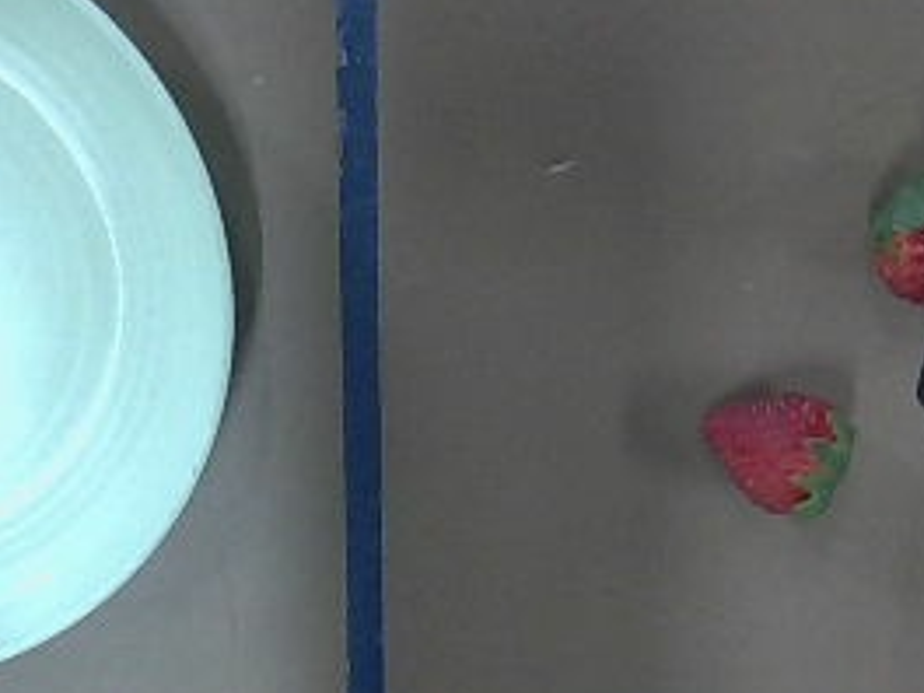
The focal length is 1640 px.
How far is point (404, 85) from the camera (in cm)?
40.7
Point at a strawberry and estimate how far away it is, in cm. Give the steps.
Position in the image: (785, 442)
Opposite edges: (708, 411), (843, 479)
Apparent span = √((843 − 708)² + (479 − 411)²) = 151 px
Real span ≈ 3.8 cm
Depth = focal length × real span / apparent span = 1640 × 3.8 / 151 = 41.3 cm
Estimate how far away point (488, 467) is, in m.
0.438
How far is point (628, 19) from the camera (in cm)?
40.2
